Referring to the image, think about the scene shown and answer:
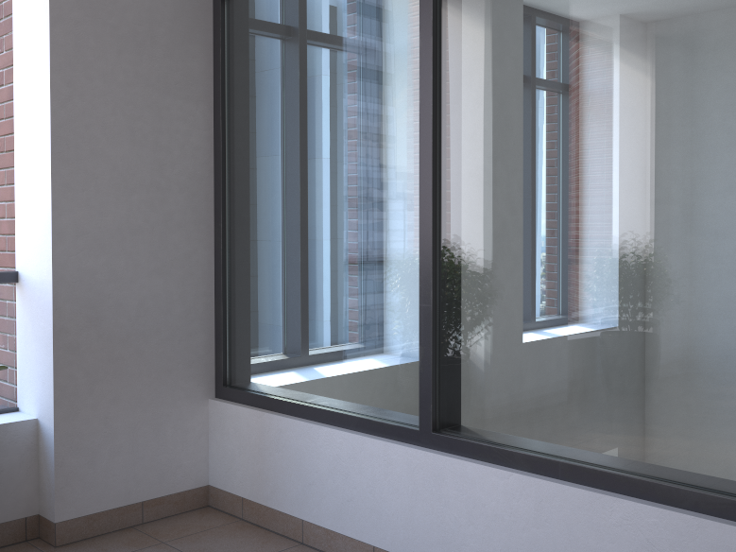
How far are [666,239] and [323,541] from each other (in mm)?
1801

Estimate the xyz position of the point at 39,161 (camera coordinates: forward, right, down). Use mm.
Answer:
(3334, -1334, -466)

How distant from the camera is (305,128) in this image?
3.42 m

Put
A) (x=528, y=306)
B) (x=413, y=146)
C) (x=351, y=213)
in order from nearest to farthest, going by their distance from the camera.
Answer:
1. (x=528, y=306)
2. (x=413, y=146)
3. (x=351, y=213)

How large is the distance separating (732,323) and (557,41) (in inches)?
38.9

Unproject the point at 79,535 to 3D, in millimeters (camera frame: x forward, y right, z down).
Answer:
(3413, -1183, 1065)

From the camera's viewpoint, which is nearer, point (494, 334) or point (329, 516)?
point (494, 334)

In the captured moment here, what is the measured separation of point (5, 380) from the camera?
3.51 metres

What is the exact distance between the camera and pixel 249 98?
366 centimetres

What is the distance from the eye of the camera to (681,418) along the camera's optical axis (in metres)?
2.38

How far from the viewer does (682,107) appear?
92.1 inches

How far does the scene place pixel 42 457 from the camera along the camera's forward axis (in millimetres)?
3391

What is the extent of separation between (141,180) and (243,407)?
1085 mm

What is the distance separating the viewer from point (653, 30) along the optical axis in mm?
2386

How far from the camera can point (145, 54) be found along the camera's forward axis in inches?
140

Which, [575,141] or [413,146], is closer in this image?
[575,141]

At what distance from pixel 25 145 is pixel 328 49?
4.33 feet

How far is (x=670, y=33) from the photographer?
7.72 ft

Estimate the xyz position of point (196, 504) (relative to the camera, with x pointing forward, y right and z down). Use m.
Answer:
(3.82, -0.79, 1.04)

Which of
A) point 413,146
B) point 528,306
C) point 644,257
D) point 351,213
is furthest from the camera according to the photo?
point 351,213

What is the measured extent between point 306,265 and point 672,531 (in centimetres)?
171

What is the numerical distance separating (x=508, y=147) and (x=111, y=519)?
7.38 ft

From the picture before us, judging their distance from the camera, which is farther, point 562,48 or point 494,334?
point 494,334
